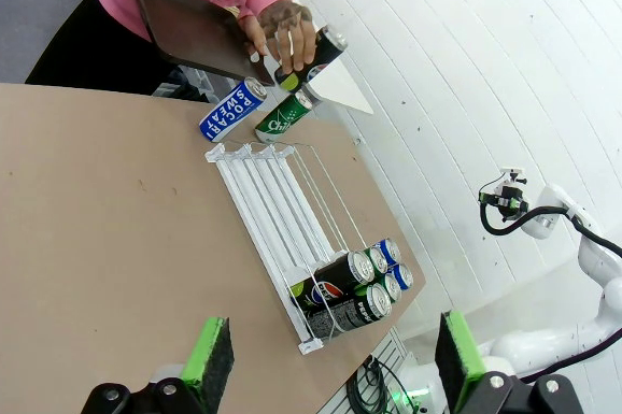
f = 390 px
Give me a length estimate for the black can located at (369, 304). 13.3 cm
